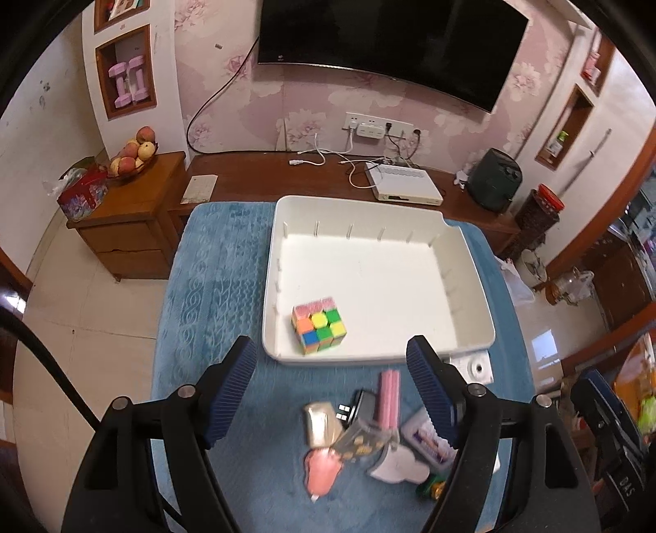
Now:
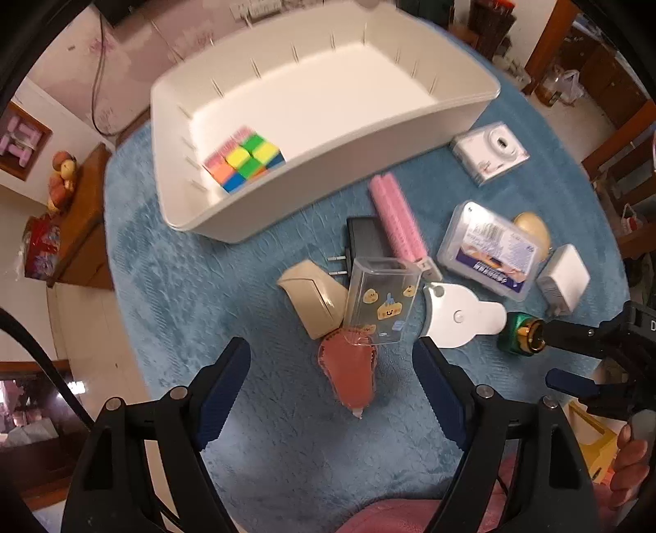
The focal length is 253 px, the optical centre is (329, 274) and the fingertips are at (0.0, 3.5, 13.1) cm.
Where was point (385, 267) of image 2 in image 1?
[372, 427]
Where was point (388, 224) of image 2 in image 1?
[383, 400]
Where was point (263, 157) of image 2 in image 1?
[335, 332]
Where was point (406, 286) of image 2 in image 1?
[379, 441]
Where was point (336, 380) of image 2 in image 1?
[311, 475]
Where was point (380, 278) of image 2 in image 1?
[369, 434]
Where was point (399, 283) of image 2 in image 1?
[376, 439]
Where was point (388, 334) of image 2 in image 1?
[355, 462]
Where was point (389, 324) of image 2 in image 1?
[359, 457]
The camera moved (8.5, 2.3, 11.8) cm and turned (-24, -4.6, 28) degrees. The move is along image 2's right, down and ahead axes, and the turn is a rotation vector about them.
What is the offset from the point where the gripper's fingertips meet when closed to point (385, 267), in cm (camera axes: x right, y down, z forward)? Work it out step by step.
In image 1: (372, 427)
Lens distortion: too large to triangulate
Estimated depth ≈ 18.1 cm
Right of the camera = (x - centre x) * depth / focal length = (385 - 329) * 18.1 / 253 = 4.0 cm
Down from the camera = (y - centre y) * depth / focal length = (267 - 274) * 18.1 / 253 = -0.5 cm
Offset = (right, down, depth) - fingertips = (4.0, -0.5, 18.1) - (0.0, 3.5, 13.1) = (4.0, -4.0, 5.0) cm
Between the fingers? no
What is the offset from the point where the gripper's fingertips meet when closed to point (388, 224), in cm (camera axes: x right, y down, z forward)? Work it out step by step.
In image 1: (383, 400)
Lens distortion: too large to triangulate
Estimated depth ≈ 20.2 cm
Right of the camera ≈ 4.9 cm
Down from the camera ≈ -4.2 cm
Offset = (right, down, depth) - fingertips = (4.9, -4.2, 20.2) - (0.0, 3.5, 13.1) = (4.9, -7.7, 7.1) cm
Between the fingers? no
